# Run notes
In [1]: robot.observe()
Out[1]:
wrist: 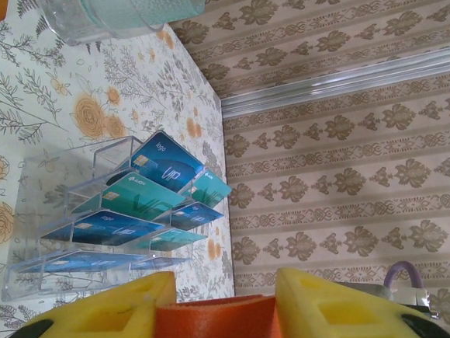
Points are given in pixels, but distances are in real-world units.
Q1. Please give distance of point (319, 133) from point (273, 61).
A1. Around 21.6 cm

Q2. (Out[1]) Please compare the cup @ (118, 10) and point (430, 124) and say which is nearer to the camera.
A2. The cup @ (118, 10)

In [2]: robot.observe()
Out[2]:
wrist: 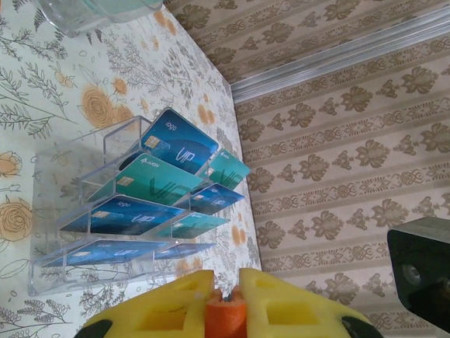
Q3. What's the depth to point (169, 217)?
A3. Around 26.2 cm

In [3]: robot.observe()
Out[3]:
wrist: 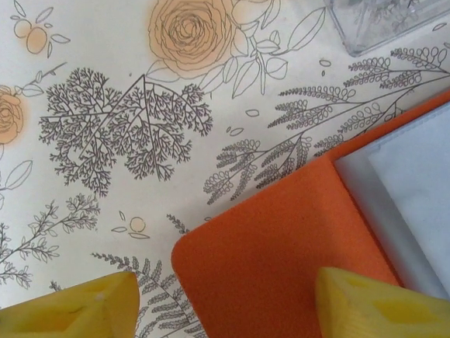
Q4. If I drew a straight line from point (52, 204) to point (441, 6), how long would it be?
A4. Around 18.6 cm

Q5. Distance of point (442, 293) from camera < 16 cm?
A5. Yes

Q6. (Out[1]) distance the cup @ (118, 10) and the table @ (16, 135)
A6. Around 13.2 cm

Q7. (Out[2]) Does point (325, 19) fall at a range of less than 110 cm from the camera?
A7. Yes

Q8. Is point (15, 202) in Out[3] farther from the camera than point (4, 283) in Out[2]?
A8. No

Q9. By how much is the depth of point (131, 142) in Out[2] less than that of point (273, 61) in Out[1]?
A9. 52.0 cm

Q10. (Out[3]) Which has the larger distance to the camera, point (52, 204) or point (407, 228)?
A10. Point (52, 204)

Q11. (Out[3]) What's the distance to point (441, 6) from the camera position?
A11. Around 11.4 cm

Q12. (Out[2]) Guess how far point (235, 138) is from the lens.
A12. Around 73.9 cm

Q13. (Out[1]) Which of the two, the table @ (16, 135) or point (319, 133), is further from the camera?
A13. Point (319, 133)

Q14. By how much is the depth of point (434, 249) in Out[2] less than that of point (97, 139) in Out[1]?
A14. 19.2 cm

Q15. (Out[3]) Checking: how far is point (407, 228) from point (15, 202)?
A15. Around 17.5 cm

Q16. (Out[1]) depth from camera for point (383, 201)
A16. Around 69.1 cm

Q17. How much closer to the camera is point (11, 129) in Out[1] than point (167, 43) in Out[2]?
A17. 27.7 cm

